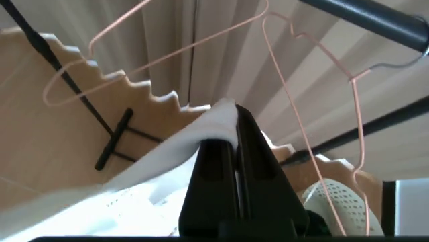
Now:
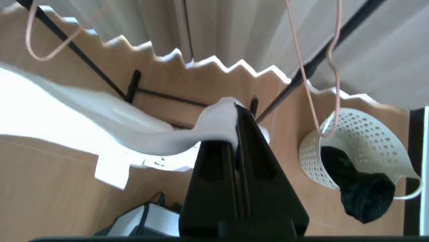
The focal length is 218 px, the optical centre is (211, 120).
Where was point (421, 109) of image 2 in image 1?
[393, 181]
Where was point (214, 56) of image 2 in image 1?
[209, 105]
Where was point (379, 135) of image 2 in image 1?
[357, 208]
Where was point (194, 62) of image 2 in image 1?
[189, 106]
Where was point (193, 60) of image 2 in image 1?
[188, 105]
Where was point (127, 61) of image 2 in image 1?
[121, 97]
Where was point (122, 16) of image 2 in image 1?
[127, 58]
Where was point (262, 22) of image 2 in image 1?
[259, 88]
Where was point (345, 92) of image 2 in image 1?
[327, 158]
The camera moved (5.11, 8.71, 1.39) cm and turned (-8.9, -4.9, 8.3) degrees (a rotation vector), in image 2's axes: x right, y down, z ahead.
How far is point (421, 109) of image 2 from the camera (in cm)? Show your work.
Match in image 1: (393, 181)
Lens distortion: too large to triangulate
Depth by eye ≈ 128.3 cm
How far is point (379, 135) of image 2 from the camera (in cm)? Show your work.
Match in image 1: (357, 208)
Lens distortion: small
Without the rotation = (357, 208) rotated by (8.9, 4.9, -8.3) degrees = (388, 152)
Disparity in y = 152 − 135 = 17 px
Pixels from centre = 152 − 120 = 32 px
Depth = (focal length × move down − pixels from centre × move ahead) / disparity = (218 × 8.71 − 32 × 1.39) / 17 = (1898.78 − 44.48) / 17 = 1854.3 / 17 = 109.1 cm
